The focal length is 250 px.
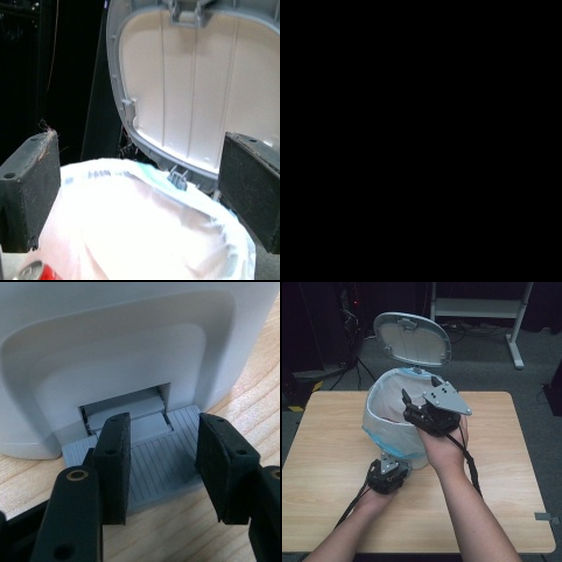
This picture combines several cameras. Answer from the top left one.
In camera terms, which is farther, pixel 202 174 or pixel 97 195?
pixel 97 195

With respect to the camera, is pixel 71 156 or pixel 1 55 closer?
pixel 1 55

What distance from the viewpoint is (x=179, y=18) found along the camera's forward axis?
20.1 cm

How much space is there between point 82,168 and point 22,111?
48.43 inches

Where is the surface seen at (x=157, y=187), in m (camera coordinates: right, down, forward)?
(0.019, 0.052, 0.283)

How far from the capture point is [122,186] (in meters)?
0.31

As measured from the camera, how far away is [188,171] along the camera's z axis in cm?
28.4

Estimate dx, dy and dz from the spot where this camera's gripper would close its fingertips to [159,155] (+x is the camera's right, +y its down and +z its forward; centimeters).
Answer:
(2.3, 1.0, 19.2)

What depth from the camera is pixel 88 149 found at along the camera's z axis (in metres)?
1.55

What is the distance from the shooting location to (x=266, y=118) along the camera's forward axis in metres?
0.21

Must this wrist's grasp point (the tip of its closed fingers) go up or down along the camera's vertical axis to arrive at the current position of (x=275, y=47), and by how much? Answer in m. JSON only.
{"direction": "up", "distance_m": 0.071}

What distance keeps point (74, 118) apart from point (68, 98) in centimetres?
13.5

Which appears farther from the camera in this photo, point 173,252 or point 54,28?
point 54,28

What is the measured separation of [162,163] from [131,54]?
0.435 ft

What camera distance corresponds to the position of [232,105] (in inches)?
8.84

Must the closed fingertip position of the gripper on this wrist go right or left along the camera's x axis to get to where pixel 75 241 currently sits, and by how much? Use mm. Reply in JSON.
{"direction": "left", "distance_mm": 75}

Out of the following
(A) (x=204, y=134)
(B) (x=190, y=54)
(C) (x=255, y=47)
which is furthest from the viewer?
(A) (x=204, y=134)

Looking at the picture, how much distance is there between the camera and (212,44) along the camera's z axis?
0.678 feet

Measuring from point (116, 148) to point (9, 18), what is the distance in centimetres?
92.5

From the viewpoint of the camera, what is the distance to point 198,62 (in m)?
0.22

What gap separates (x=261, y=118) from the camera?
213 mm

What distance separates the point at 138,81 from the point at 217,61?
9.2cm

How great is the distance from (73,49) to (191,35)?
1265 millimetres

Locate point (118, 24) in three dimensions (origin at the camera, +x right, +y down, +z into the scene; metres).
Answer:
(-0.022, -0.116, 0.252)

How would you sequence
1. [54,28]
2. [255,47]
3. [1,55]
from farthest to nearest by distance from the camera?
1. [54,28]
2. [1,55]
3. [255,47]

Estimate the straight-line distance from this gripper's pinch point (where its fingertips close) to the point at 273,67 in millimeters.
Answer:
134

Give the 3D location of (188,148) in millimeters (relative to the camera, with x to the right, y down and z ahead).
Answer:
(52, 9, 280)
